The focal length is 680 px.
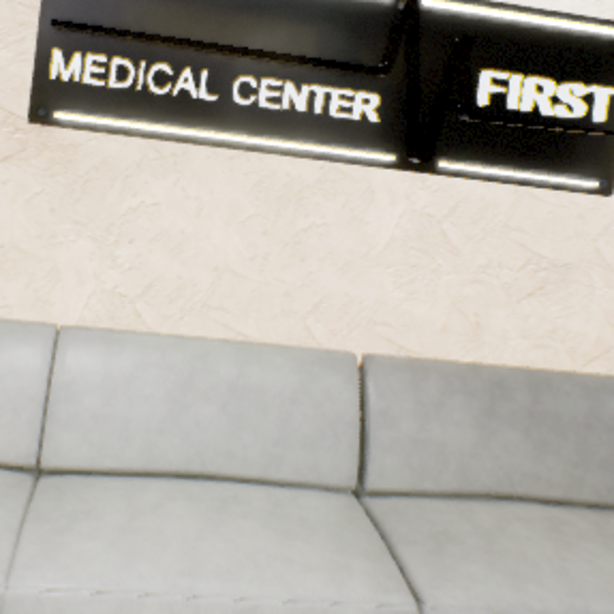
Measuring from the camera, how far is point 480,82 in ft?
9.31

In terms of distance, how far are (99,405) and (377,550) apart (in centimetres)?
107

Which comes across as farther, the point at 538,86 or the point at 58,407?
the point at 538,86

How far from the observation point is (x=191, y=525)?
2343mm

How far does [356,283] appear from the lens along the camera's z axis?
2.97m

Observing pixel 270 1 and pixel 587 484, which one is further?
pixel 587 484

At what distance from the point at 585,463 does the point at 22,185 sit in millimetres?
2504

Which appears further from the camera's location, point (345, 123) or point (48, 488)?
point (345, 123)

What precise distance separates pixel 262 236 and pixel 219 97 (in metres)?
0.60

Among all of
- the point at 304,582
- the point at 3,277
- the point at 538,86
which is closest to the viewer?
the point at 304,582

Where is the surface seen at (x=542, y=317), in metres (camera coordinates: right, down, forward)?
(1.00, 0.01, 3.22)

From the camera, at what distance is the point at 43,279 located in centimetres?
266

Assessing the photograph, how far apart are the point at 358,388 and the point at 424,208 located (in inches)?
31.5

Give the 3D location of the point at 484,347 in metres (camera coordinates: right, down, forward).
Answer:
(0.75, 0.14, 3.18)

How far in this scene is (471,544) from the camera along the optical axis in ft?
8.57

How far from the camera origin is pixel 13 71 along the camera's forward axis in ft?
7.99

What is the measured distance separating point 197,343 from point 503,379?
127cm

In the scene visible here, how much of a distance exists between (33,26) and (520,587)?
8.45 ft

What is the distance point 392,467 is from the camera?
2855 millimetres

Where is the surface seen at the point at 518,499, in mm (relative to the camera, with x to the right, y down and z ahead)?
(813, 722, 3056)

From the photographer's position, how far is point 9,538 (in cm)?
214

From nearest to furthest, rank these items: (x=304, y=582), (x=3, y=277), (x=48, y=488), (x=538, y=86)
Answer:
(x=304, y=582) < (x=48, y=488) < (x=3, y=277) < (x=538, y=86)

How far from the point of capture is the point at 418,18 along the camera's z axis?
264cm
